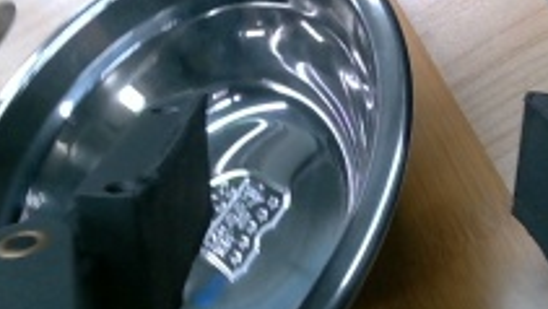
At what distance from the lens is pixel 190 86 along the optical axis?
0.619 ft

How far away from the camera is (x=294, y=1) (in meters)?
0.161

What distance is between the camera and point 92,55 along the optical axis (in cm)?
18.8

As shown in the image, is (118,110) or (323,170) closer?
(323,170)

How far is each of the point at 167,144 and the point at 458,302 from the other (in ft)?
0.261

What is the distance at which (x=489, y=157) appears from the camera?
0.142 meters

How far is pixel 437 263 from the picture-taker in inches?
5.28

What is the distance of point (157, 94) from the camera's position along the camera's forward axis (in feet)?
0.626

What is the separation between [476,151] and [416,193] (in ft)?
0.061

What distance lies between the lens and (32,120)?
18.6 centimetres

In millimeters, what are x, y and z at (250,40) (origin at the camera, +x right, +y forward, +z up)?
(-7, 176, 36)

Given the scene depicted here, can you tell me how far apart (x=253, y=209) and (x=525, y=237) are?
0.248ft

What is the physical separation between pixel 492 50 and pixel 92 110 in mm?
129

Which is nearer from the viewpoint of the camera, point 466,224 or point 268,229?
point 466,224

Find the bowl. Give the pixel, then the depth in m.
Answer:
(299, 180), 0.163 m

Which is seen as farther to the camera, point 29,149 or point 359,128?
point 29,149

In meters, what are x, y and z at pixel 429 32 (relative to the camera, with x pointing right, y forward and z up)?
(0.049, 0.169, 0.038)

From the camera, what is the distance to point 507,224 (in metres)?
0.130
